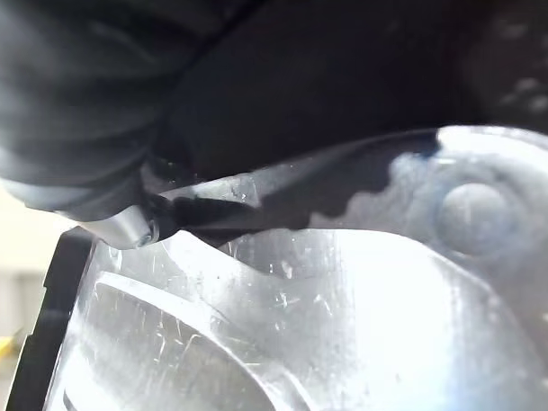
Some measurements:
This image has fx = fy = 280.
Give the depth of the spot at (157, 92) relative to the camera.
Answer:
~6.3 cm.
Let me know the depth of the spot at (490, 252).
Answer:
~7.0 cm.
What's the depth to the spot at (464, 240)?
Answer:
~7.3 cm.
What depth does the camera see the spot at (271, 35) at?
Answer:
~7.3 cm.
Can you tell if the spot at (422, 50) is more than 10 cm away from the camera? True or false?
Answer:
False.
What distance separates the spot at (271, 180) from the spot at (464, 240)?
Answer:
~5.8 cm.
